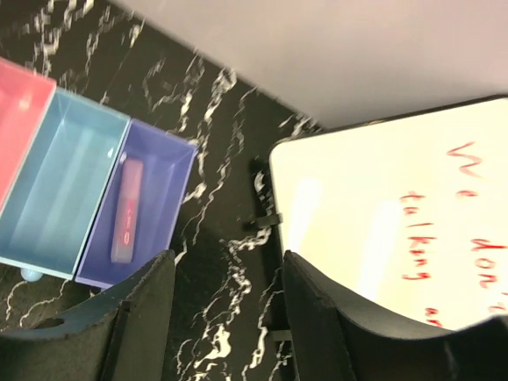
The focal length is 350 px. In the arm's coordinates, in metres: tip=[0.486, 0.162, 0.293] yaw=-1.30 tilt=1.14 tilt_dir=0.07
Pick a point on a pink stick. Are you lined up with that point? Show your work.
Pink stick: pixel (126, 211)
Going straight down, the gripper lands at: (137, 282)
Gap right in the image ≈ -0.020 m
Gap up in the image ≈ 0.074 m
Image right, in the arm's axes = (cos(yaw), sin(yaw)) = (cos(-1.30), sin(-1.30)) = (0.267, -0.964)
Image up, in the arm's axes = (-sin(yaw), cos(yaw)) = (0.964, 0.267)
Move = gap right · image right + gap up · image up = -0.020 · (0.267, -0.964) + 0.074 · (0.964, 0.267) = (0.066, 0.039) m
New position = tip + move = (0.486, 0.162) + (0.066, 0.039) = (0.552, 0.201) m
Distance to move = √(0.066² + 0.039²) = 0.077 m
Lined up (within 0.02 m)? 0.077 ≥ 0.02, so no
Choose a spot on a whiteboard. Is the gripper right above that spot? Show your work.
Whiteboard: pixel (385, 219)
Going straight down, the gripper lands at: (137, 282)
Gap right in the image ≈ 0.273 m
Gap up in the image ≈ 0.072 m
Image right, in the arm's axes = (cos(yaw), sin(yaw)) = (cos(-1.30), sin(-1.30)) = (0.267, -0.964)
Image up, in the arm's axes = (-sin(yaw), cos(yaw)) = (0.964, 0.267)
Move = gap right · image right + gap up · image up = 0.273 · (0.267, -0.964) + 0.072 · (0.964, 0.267) = (0.142, -0.244) m
New position = tip + move = (0.486, 0.162) + (0.142, -0.244) = (0.628, -0.082) m
Distance to move = √(0.142² + (-0.244)²) = 0.282 m
Lined up (within 0.02 m)? 0.282 ≥ 0.02, so no
